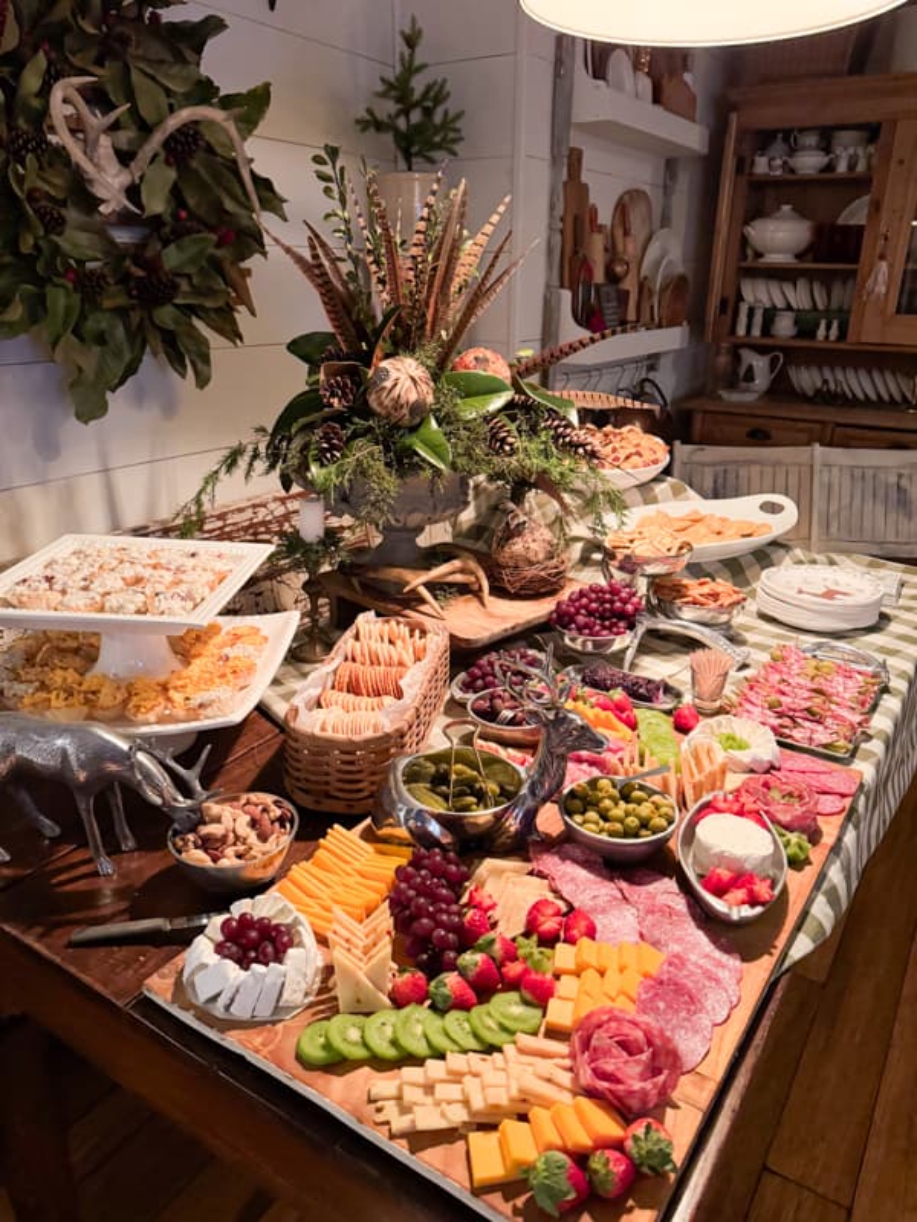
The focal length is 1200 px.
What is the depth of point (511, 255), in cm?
278.5
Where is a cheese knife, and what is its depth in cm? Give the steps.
Pixel: (139, 929)
Edges: (69, 938), (217, 914)
Size in the image = √((217 − 69)² + (938 − 914)²) = 150 px
Real size ≈ 17.1 cm
Distance = focal length × real size / size in the image = 1200 × 17.1 / 150 = 136.8 cm
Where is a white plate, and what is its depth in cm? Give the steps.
Pixel: (734, 512)
Edges: (624, 521), (797, 520)
Size in the image = √((797 − 624)² + (521 − 520)²) = 173 px
Real size ≈ 35.5 cm
Distance = focal length × real size / size in the image = 1200 × 35.5 / 173 = 246.2 cm
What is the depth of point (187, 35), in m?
1.904
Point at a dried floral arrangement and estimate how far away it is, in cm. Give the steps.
Pixel: (413, 365)
Edges: (315, 155), (596, 518)
Size in the image = √((596 − 315)² + (518 − 155)²) = 459 px
Real size ≈ 74.1 cm
Distance = focal length × real size / size in the image = 1200 × 74.1 / 459 = 193.7 cm
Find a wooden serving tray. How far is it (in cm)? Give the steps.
Pixel: (457, 610)
Edges: (326, 591), (546, 619)
Size in the image = √((546 − 326)² + (619 − 591)²) = 222 px
Real size ≈ 36.6 cm
Distance = focal length × real size / size in the image = 1200 × 36.6 / 222 = 197.8 cm
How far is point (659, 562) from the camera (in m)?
2.090
